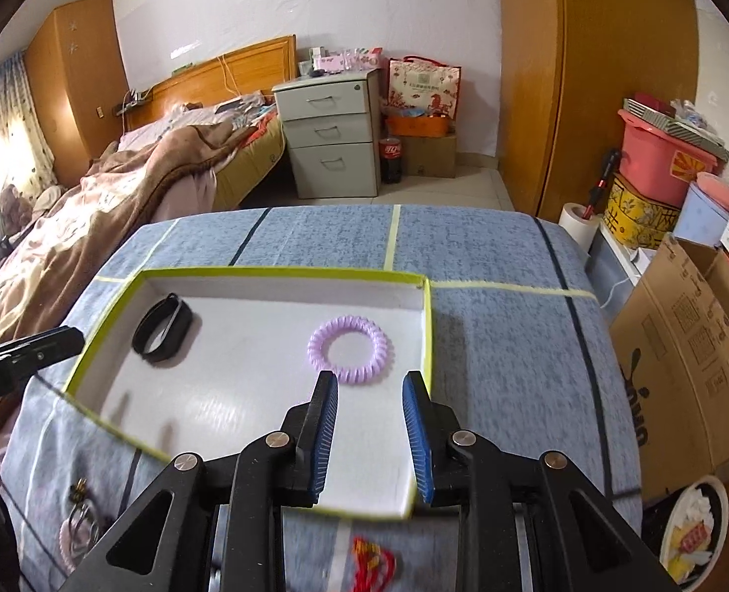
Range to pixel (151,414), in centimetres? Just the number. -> 17.5
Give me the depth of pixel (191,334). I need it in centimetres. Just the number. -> 22.6
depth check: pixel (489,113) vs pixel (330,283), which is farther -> pixel (489,113)
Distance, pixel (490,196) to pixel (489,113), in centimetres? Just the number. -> 50.6
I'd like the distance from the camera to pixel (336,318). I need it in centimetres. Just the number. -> 21.5
